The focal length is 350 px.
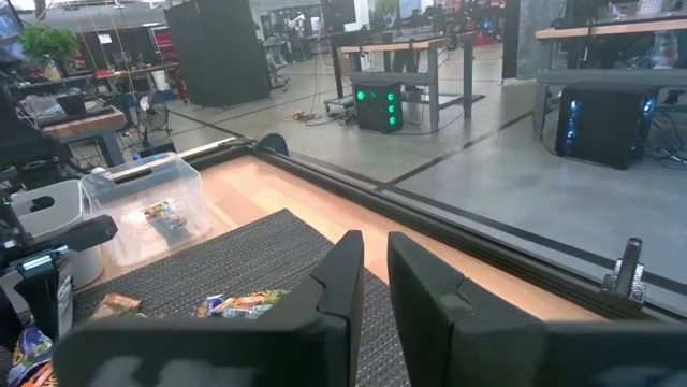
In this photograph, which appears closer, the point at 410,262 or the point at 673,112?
the point at 410,262

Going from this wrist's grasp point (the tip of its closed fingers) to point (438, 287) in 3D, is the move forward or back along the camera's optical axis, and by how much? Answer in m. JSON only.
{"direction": "back", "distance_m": 0.040}

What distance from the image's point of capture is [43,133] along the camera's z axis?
0.561m

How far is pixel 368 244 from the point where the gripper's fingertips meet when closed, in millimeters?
289

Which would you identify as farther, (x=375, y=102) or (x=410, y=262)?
(x=375, y=102)

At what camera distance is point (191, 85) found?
175.04 inches

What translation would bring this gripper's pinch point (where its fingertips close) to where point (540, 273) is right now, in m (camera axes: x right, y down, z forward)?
(0.166, 0.053, 0.198)

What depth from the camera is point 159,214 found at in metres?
0.441

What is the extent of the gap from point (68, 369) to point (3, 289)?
1.301 ft

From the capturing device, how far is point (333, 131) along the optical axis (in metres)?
3.723

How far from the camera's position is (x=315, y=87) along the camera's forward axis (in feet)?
14.878

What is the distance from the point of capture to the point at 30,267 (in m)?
0.281

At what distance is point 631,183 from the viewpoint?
2.041 m

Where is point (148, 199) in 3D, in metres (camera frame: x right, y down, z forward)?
(-0.330, 0.010, 0.582)

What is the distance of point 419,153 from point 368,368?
269.2 centimetres

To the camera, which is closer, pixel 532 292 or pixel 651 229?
pixel 532 292

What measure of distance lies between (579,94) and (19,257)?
290.9 cm

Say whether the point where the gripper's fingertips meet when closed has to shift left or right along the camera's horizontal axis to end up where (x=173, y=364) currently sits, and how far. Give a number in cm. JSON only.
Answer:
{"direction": "left", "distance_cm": 2.7}

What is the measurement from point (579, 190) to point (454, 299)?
95.03 inches

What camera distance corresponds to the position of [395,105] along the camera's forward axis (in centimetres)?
334.6

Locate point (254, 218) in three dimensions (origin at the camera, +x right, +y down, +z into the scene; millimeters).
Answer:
(-127, 37, 498)

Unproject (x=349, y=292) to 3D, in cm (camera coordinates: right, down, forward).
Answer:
(0.1, 1.9, 6.7)

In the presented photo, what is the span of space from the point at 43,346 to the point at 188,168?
27.3cm

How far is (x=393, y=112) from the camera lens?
3354mm

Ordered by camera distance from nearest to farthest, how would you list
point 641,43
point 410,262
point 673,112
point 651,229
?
1. point 410,262
2. point 651,229
3. point 641,43
4. point 673,112

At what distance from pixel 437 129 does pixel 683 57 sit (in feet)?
5.619

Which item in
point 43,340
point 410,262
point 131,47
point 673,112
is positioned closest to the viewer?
point 410,262
